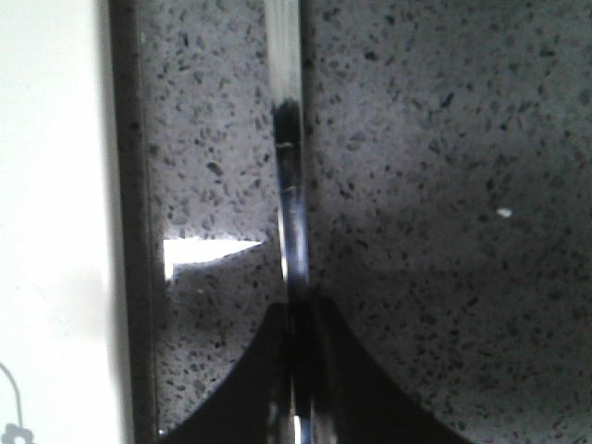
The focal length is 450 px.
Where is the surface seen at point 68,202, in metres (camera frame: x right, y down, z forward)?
(-0.062, -0.003, 0.126)

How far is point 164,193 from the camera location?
12.5 centimetres

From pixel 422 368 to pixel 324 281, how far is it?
0.04 m

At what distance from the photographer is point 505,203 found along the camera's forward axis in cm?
11.5

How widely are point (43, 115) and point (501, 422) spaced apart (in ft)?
0.49

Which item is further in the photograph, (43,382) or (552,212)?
(43,382)

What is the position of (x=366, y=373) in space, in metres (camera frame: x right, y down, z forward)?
(0.013, 0.028, 0.080)

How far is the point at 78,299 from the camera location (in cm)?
13.0

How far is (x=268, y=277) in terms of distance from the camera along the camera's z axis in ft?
0.41

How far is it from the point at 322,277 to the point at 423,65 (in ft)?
0.20

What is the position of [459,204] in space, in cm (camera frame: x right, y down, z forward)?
(4.2, -0.2, 11.7)

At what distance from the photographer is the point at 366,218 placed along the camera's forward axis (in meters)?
0.12

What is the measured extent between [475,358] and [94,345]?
0.347ft

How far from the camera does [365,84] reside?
0.377 ft

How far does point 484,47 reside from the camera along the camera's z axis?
0.363ft

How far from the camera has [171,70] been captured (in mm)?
120

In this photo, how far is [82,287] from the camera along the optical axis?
0.13 meters

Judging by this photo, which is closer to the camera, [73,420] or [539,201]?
[539,201]

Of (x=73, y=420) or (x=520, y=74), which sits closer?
(x=520, y=74)

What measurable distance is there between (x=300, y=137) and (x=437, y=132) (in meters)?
0.04
